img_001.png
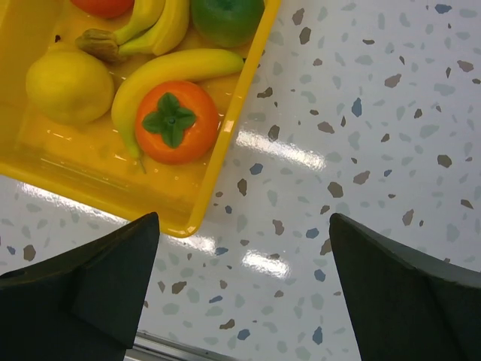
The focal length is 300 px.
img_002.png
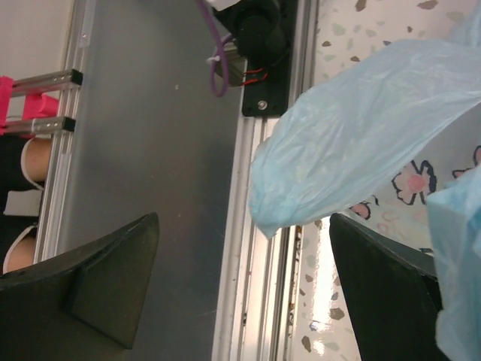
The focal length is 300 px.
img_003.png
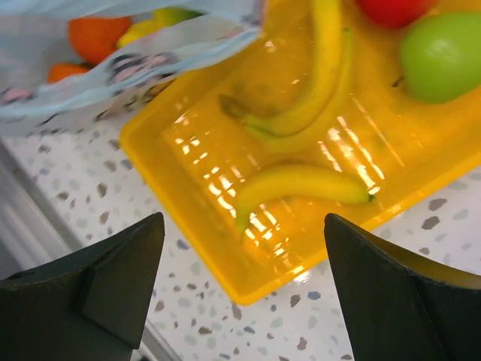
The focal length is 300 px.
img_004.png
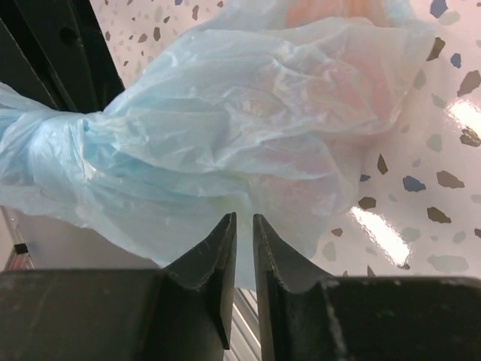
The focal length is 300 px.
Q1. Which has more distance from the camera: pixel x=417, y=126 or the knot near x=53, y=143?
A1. pixel x=417, y=126

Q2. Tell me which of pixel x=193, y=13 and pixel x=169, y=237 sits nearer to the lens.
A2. pixel x=169, y=237

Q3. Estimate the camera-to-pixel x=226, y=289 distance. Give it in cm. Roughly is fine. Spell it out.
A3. ten centimetres

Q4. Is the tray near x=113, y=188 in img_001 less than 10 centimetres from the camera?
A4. no

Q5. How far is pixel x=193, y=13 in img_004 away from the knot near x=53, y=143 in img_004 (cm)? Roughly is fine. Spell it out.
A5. thirty-five centimetres

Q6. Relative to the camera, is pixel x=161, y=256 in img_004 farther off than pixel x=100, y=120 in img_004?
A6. yes

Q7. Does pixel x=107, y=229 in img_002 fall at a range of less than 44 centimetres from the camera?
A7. no

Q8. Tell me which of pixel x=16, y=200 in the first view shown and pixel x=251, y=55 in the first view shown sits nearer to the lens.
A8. pixel x=251, y=55 in the first view shown

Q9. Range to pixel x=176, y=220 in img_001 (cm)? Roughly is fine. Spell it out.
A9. thirty centimetres

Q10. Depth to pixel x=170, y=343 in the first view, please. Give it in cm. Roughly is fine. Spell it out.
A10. thirty-five centimetres

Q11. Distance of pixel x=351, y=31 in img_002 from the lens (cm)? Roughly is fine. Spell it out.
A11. thirty-nine centimetres

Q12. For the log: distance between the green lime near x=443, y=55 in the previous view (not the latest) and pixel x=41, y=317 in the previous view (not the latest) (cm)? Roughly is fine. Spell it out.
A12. thirty-one centimetres

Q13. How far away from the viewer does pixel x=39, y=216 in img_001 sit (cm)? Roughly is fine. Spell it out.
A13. thirty-four centimetres

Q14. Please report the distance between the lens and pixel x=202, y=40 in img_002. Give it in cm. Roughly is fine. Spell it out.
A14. fifty-one centimetres

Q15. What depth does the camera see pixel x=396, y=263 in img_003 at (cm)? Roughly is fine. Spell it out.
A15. eight centimetres

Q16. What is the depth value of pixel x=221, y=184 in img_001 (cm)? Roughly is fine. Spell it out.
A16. thirty-four centimetres

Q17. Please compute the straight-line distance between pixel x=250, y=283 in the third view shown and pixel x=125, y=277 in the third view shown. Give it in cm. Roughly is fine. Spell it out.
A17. twenty-seven centimetres

